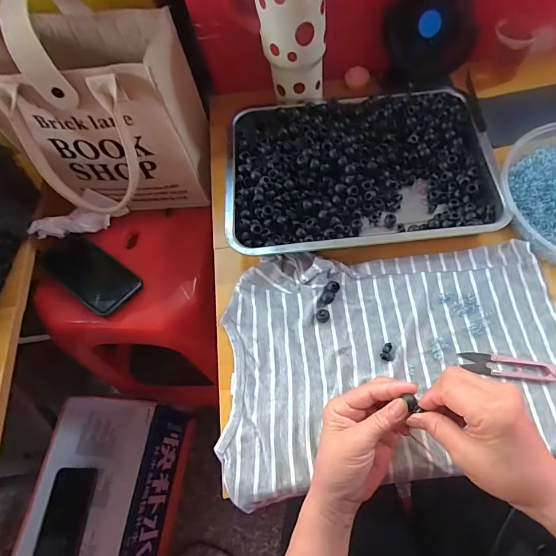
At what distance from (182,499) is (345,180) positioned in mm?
773

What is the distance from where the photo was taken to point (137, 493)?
0.689 meters

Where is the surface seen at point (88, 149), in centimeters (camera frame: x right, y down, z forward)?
(-25.0, -16.8, 56.9)

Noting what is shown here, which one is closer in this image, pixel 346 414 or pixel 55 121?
pixel 346 414

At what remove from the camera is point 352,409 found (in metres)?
0.330

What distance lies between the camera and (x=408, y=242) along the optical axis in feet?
1.498

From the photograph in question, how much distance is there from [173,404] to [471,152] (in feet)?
2.298

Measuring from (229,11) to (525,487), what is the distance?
627 mm

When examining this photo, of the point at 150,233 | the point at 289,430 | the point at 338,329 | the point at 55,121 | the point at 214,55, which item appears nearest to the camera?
the point at 289,430

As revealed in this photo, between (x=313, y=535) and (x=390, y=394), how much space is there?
141 millimetres

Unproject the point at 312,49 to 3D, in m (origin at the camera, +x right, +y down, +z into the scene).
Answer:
(0.050, -0.288, 0.521)

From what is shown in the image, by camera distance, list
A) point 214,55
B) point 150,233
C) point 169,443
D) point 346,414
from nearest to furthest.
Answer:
point 346,414
point 214,55
point 150,233
point 169,443

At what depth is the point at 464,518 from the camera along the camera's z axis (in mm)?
426

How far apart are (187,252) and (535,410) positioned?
1.743 feet

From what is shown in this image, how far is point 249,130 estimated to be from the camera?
22.99 inches

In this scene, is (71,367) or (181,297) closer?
(181,297)

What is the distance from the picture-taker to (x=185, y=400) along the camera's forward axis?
79.5cm

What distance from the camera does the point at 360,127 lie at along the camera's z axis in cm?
54.6

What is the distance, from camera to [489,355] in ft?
1.242

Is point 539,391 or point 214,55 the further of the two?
point 214,55

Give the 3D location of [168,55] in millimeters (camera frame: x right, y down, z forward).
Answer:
(-129, -268, 522)

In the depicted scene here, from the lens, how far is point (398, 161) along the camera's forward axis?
512mm

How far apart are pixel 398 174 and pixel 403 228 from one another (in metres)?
0.082
